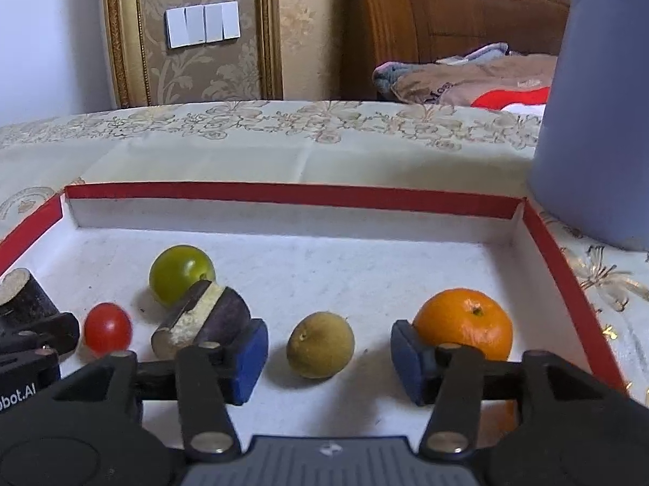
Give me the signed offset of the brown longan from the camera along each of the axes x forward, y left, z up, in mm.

(155, 3, -46)

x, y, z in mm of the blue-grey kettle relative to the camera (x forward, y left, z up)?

(208, -209, 86)

